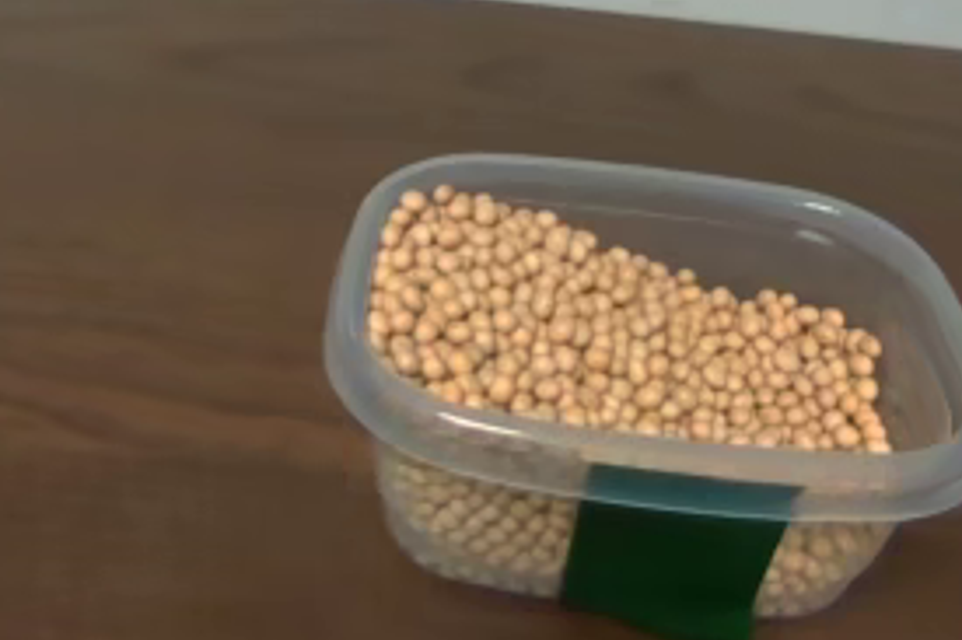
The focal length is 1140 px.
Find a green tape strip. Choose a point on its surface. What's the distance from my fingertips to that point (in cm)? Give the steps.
Where the fingertips would meet: at (441, 588), depth ≈ 9.5 cm
Green tape strip: at (669, 564), depth ≈ 26.8 cm
Ahead = object depth - fingertip depth = 26.8 - 9.5 = 17.3 cm
Right of the fingertips ≈ 5.4 cm
Down from the fingertips ≈ 5.8 cm
Distance = √(ahead² + right² + down²) = √(17.3² + 5.4² + 5.8²) = 19.0 cm
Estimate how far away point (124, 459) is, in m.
0.318
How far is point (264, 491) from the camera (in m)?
0.314
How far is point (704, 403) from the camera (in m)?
0.286
